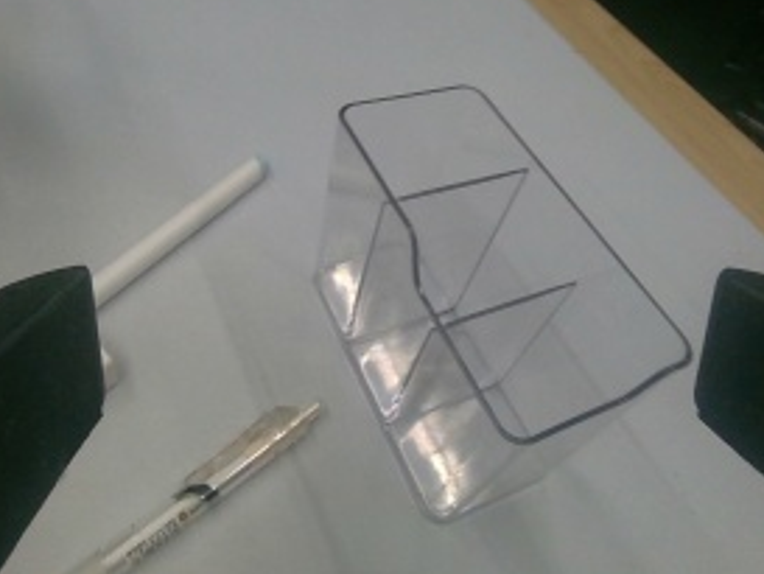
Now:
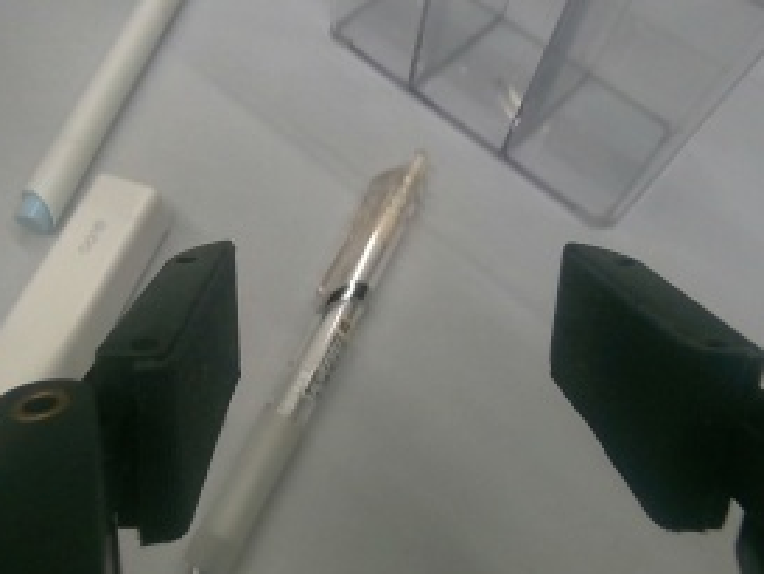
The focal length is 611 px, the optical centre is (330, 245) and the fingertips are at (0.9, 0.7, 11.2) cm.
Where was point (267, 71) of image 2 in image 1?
[251, 288]
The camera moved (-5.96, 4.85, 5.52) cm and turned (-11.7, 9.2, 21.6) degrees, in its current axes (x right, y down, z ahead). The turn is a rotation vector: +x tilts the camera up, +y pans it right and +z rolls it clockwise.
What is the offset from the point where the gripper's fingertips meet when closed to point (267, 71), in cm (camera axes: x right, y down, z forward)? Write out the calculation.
In image 1: (251, 288)
Lens distortion: small
Corrected for the turn = (251, 288) rotated by (11.7, -9.2, -21.6) degrees = (149, 211)
Parallax in y = 211 − 71 = 140 px
Pixels from centre = 211 − 245 = -34 px
Depth = (focal length × move down − pixels from centre × move ahead) ÷ parallax = (611 × 4.85 − (-34) × 5.52) ÷ 140 = (2963.35 − (-187.68)) ÷ 140 = 3151.03 ÷ 140 = 22.5 cm
Right of the camera = (x − centre x) × depth ÷ focal length = (267 − 330) × 22.5 ÷ 611 = -2.3 cm
Down from the camera = (y − centre y) × depth ÷ focal length = (71 − 245) × 22.5 ÷ 611 = -6.4 cm
Offset = (right, down, depth) − fingertips = (-2.3, -6.4, 22.5) − (0.9, 0.7, 11.2) = (-3.2, -7.1, 11.3) cm
If I closed now, would that point be between the fingertips? no
